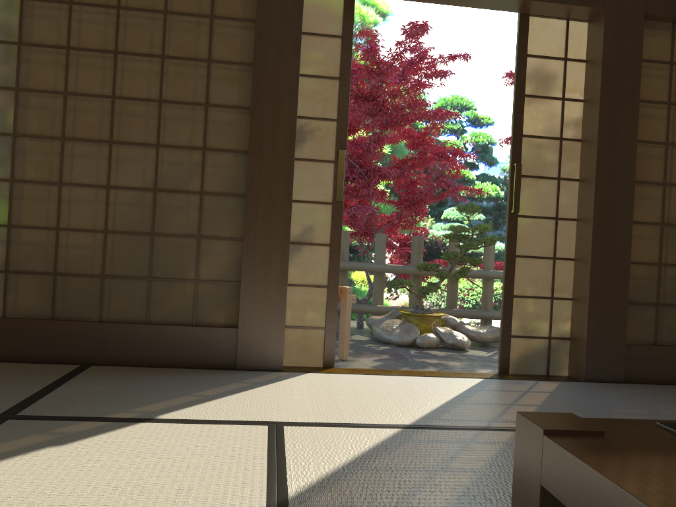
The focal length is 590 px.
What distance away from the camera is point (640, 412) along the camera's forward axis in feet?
9.16

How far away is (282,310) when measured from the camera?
328cm

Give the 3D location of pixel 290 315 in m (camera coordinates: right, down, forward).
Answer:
(-0.28, 0.37, 3.49)

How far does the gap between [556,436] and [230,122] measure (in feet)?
8.73

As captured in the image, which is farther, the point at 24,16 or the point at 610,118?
the point at 610,118

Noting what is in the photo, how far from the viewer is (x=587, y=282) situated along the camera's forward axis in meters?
3.50

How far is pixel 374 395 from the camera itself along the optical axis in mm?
2817

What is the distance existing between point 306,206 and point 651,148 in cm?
216

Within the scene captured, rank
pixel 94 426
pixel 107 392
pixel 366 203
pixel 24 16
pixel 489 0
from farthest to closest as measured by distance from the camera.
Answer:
pixel 366 203
pixel 489 0
pixel 24 16
pixel 107 392
pixel 94 426

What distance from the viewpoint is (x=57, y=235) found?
3226 mm

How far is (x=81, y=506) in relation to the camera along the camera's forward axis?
1.48m

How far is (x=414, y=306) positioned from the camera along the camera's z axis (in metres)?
6.20

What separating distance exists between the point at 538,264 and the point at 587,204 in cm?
46

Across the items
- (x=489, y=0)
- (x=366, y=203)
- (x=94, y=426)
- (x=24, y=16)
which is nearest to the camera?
(x=94, y=426)

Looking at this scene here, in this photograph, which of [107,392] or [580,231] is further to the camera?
[580,231]

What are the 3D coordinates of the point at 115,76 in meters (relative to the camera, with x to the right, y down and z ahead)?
(-1.24, -0.99, 3.25)

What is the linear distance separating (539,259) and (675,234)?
0.85 meters

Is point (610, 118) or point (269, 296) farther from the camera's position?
point (610, 118)

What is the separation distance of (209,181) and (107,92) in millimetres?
744

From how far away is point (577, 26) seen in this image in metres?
3.68

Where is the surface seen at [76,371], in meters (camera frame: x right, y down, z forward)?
(-1.32, 0.60, 2.96)

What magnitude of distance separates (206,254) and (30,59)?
1.43m

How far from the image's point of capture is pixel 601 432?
117 centimetres
